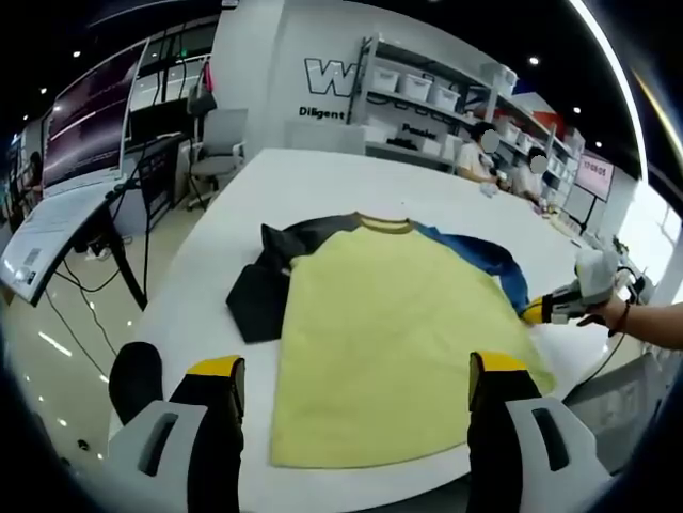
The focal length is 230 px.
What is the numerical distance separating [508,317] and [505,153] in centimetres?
393.9

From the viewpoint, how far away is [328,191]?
1.885 ft

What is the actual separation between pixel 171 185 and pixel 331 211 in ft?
6.892

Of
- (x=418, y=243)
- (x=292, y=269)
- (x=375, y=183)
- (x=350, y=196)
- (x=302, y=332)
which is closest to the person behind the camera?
(x=302, y=332)

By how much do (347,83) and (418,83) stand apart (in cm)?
86.0

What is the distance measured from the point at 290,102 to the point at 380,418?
9.107 ft

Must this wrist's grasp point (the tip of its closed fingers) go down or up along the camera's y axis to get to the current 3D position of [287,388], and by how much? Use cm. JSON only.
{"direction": "down", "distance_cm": 6.9}

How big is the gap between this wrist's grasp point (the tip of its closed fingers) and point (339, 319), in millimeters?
128

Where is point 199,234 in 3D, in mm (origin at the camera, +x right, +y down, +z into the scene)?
(-265, -39, 343)

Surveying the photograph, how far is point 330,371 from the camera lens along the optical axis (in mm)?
197

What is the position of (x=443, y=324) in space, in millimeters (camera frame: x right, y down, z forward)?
(126, 89, 267)

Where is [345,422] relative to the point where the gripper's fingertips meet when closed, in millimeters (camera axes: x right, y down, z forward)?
(1, 93, 33)

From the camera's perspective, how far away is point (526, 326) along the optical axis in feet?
0.925

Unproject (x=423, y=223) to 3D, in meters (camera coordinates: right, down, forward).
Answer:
(0.183, -0.077, 0.516)

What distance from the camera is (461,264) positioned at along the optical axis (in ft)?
1.271

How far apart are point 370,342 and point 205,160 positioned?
2.236m

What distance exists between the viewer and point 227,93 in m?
1.656

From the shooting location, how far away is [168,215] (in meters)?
1.668

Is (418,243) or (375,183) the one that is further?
(375,183)

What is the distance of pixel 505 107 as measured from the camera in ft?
6.720

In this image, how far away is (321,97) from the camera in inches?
84.04

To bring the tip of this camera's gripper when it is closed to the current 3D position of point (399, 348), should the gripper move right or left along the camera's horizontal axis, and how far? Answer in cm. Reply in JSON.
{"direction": "right", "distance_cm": 6.1}

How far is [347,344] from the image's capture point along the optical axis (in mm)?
225

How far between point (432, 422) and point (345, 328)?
0.460 feet

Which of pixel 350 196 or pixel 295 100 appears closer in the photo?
pixel 350 196

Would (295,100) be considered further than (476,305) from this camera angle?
Yes

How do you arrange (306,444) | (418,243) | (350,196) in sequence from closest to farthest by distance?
(306,444) < (418,243) < (350,196)
